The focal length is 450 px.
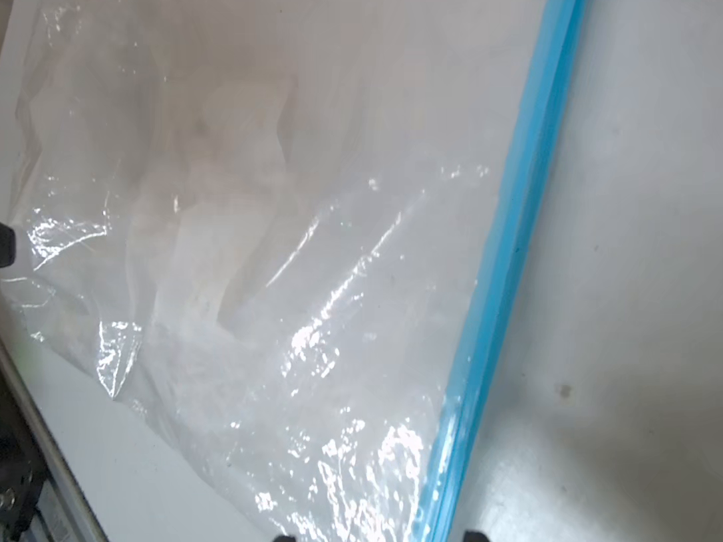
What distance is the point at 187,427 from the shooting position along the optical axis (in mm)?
240

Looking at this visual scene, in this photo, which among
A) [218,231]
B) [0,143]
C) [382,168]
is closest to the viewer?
[382,168]

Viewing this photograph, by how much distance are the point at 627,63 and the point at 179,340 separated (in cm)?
23.6

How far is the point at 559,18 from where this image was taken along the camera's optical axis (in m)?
0.147

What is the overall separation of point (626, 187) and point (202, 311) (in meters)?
0.201

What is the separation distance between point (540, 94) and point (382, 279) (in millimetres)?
81

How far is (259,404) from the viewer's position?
0.209 m

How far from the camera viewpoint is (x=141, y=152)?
11.77 inches

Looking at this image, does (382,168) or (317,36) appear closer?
(382,168)

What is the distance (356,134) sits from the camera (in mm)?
195

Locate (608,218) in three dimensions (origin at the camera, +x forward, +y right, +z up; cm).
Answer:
(13.5, 7.6, 1.5)

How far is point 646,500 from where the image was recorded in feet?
0.393

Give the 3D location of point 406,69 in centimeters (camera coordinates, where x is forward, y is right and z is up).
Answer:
(18.5, 1.8, 7.5)

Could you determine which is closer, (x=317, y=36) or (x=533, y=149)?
(x=533, y=149)

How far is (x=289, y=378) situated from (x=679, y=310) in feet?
0.487

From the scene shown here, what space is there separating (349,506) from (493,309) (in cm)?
9.6

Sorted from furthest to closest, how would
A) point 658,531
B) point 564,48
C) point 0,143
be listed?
point 0,143 > point 564,48 > point 658,531

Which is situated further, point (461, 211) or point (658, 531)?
point (461, 211)

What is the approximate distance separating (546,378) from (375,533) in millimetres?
88

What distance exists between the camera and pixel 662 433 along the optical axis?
0.394 ft

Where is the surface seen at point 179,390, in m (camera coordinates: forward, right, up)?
(0.247, -0.100, -0.063)

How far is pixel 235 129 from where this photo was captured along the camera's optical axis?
0.243 meters

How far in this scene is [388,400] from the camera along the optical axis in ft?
0.559
